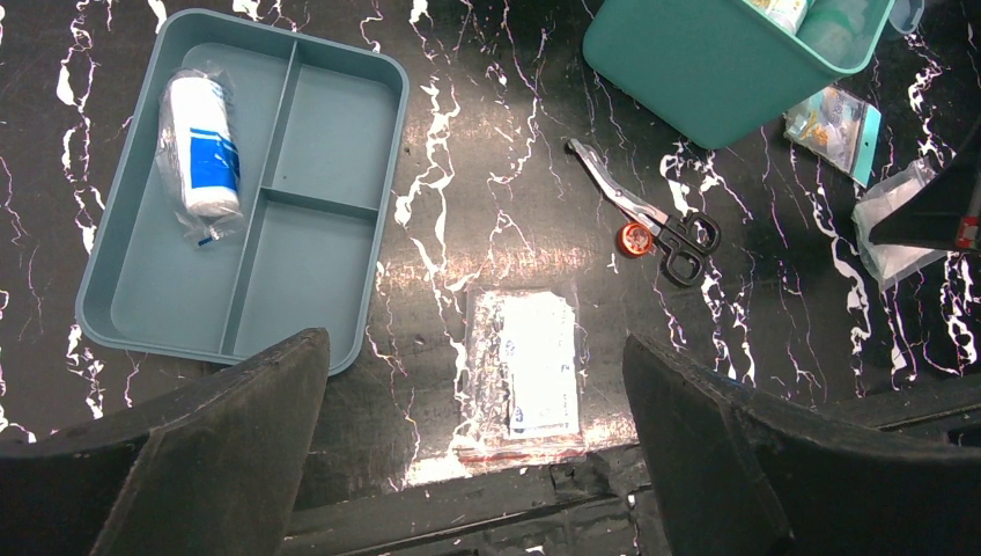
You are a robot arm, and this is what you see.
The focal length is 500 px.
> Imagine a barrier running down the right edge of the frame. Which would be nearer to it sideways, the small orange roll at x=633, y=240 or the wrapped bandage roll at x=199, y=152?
the small orange roll
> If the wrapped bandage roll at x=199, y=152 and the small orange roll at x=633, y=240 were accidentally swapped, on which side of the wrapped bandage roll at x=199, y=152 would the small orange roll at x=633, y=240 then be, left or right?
left
